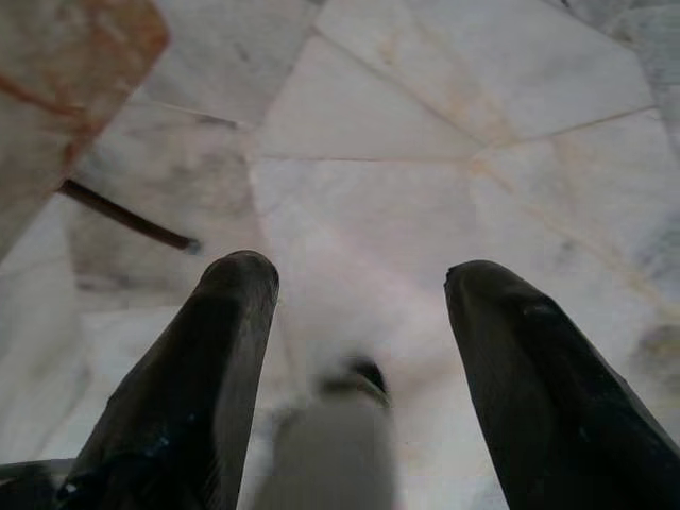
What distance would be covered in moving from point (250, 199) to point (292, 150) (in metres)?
0.10

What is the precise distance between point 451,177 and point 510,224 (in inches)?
4.45

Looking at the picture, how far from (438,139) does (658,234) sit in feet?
1.14

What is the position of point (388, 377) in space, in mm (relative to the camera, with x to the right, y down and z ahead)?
(70, 190, 635)

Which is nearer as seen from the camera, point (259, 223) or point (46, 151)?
point (46, 151)

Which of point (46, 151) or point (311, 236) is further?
point (311, 236)

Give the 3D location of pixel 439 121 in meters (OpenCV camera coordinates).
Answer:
(0.152, -0.198, 0.661)

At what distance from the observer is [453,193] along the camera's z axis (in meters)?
0.65

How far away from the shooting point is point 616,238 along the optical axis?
2.055ft

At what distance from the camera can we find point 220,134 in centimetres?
68.6

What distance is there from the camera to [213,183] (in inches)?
26.86

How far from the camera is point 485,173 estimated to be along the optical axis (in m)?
0.65

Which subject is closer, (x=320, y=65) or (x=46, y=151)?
(x=46, y=151)

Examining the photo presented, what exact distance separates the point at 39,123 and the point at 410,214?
1.536ft

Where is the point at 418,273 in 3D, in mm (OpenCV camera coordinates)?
(116, 36, 646)

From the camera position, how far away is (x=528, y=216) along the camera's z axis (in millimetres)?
640

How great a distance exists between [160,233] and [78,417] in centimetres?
33.6

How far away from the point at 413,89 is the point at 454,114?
7.4 cm

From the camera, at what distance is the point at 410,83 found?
669mm

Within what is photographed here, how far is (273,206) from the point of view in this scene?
0.67 metres

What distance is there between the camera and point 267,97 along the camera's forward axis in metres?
0.68
